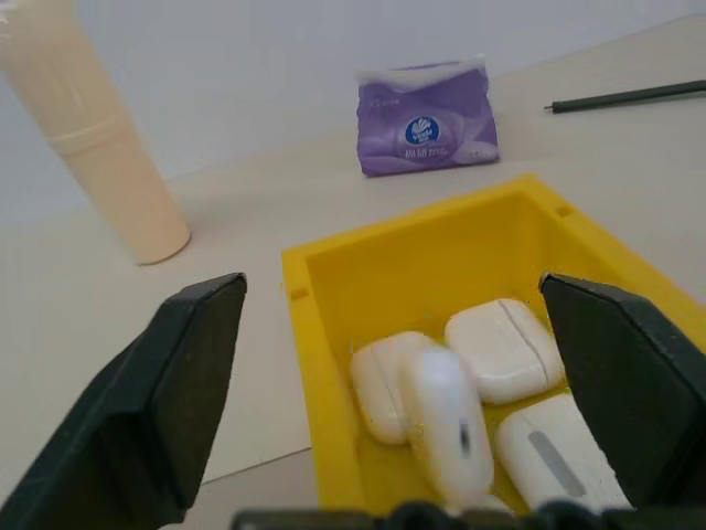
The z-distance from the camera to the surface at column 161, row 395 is 6 cm.
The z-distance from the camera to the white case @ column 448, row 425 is 15 cm.
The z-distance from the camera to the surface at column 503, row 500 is 15 cm.
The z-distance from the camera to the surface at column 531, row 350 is 17 cm.
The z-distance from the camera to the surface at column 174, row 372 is 6 cm.
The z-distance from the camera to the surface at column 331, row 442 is 11 cm.
